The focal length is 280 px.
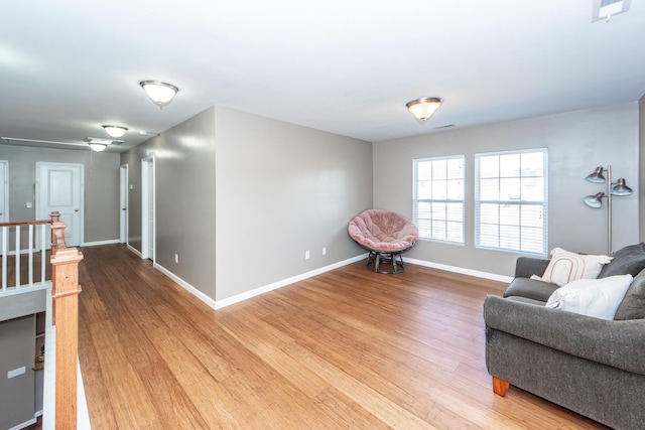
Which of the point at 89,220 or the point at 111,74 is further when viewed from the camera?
the point at 89,220

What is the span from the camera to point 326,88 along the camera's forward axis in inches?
109

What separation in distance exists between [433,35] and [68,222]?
8.29 m

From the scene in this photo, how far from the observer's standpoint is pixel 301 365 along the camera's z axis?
2238 millimetres

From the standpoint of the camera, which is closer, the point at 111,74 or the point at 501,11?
the point at 501,11

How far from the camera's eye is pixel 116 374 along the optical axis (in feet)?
6.93

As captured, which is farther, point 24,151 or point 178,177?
point 24,151

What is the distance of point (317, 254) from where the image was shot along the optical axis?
15.3 feet

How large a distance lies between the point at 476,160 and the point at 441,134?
0.74 meters

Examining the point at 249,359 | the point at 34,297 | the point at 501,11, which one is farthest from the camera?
the point at 34,297

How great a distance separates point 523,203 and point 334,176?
2.92 metres

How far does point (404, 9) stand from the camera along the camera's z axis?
1.60m

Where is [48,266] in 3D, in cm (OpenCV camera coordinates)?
(-454, 85, 460)

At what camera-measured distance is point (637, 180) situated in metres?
3.24

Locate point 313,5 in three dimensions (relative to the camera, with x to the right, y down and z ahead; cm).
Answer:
(-5, -117, 155)

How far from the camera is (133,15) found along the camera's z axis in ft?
5.29

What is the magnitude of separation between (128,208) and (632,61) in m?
8.34

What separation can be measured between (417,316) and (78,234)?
782 cm

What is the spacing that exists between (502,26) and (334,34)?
42.2 inches

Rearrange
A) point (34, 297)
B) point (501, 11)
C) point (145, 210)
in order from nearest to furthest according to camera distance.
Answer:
point (501, 11) → point (34, 297) → point (145, 210)

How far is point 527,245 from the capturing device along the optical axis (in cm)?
405

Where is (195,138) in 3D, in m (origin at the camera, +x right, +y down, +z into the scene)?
(-1.69, -1.02, 3.68)

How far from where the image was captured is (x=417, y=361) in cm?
228
